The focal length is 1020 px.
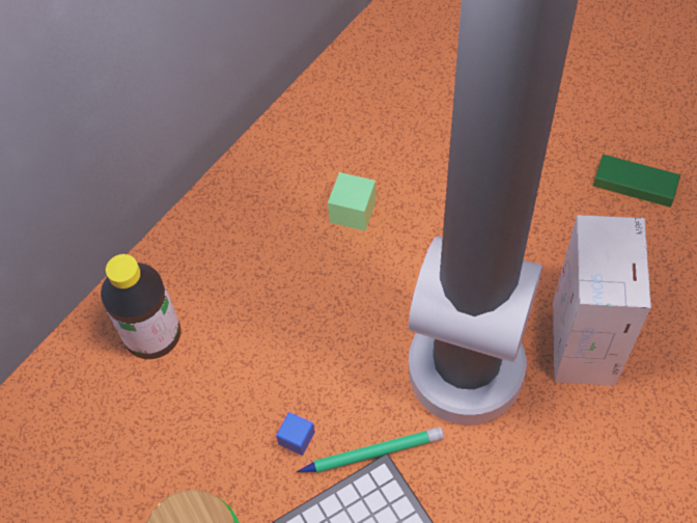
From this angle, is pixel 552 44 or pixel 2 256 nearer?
pixel 552 44

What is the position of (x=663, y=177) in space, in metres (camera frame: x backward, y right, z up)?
(-1.138, 0.349, 0.093)

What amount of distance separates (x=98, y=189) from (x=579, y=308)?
2.926ft

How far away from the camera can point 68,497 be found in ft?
3.288

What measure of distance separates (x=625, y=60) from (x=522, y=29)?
0.717 meters

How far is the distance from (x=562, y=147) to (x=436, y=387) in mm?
353

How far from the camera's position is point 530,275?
0.874 m

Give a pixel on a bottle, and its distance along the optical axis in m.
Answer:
[140, 307], 0.988 m

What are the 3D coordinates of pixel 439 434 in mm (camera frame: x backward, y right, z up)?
(-1006, 89, -170)

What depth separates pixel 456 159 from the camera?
2.343ft

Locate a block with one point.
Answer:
(352, 201)

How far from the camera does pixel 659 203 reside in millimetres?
1141

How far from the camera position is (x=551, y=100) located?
0.653 meters

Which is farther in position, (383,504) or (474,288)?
(383,504)

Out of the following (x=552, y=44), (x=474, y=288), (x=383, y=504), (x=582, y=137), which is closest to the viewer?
(x=552, y=44)

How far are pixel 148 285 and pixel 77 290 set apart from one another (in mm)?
709

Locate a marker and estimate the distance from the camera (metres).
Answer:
[373, 450], 1.000 metres

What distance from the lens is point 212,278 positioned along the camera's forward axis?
1.121m

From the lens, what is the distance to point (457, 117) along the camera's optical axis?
0.682 metres

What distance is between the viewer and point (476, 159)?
0.693m
